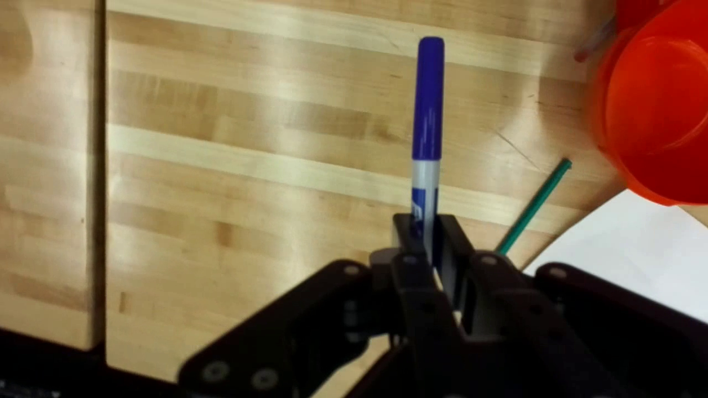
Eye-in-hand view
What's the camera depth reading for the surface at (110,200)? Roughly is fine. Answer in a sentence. The camera is separated from the surface at (110,200) by 428 millimetres.
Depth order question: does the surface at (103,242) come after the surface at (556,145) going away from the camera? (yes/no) yes
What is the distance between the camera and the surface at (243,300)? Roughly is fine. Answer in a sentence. The surface at (243,300) has a depth from the camera of 437 millimetres.
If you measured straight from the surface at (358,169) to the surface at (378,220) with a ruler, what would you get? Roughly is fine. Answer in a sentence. Taking depth into account, the surface at (358,169) and the surface at (378,220) are 54 millimetres apart.
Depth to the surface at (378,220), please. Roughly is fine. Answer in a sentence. In this image, the depth of the surface at (378,220) is roughly 393 millimetres.
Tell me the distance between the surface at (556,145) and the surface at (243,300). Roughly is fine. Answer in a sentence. The Euclidean distance from the surface at (556,145) to the surface at (243,300) measures 344 millimetres.
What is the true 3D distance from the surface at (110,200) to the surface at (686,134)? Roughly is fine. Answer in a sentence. The estimated distance from the surface at (686,134) to the surface at (110,200) is 540 millimetres.
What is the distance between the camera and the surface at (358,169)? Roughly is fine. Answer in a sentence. The distance between the lens and the surface at (358,169) is 382 millimetres.
